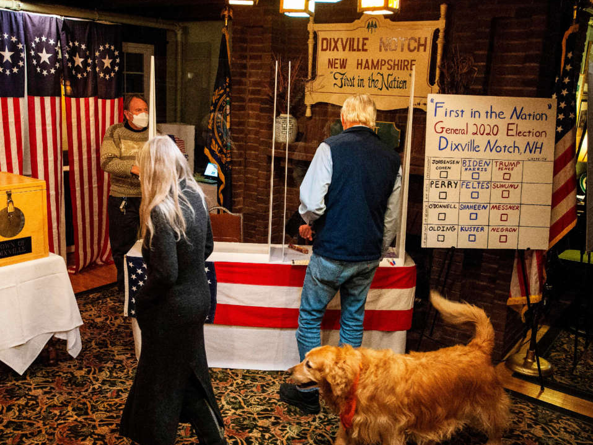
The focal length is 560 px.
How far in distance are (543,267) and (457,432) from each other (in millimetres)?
1354

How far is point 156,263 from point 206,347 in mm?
1566

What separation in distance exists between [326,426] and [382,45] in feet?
9.83

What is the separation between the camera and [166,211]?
7.07 ft

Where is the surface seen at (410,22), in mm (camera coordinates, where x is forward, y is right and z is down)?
(4398, 888, -1564)

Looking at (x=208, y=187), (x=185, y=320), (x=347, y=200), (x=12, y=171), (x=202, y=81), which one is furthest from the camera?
(x=202, y=81)

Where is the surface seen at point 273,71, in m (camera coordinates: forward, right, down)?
(5.02, -0.21, -1.36)

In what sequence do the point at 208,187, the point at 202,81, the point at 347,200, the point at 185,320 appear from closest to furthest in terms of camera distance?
the point at 185,320 → the point at 347,200 → the point at 208,187 → the point at 202,81

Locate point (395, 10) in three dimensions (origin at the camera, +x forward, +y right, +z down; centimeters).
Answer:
(284, 50, -107)

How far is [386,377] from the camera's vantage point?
261 cm

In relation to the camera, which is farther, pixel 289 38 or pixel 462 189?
pixel 289 38

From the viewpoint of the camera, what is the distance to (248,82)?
517cm

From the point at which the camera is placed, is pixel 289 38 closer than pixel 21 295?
No

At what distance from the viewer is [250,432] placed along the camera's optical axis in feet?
9.86

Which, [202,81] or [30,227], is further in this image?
[202,81]

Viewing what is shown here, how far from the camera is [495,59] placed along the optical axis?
3754 mm

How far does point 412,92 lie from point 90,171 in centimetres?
340

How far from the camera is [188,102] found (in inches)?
271

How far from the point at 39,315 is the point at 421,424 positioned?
7.56ft

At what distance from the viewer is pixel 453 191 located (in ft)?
11.9

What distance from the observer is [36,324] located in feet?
11.0

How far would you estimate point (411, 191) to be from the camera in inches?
182

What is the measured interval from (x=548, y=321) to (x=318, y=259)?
2.80 m
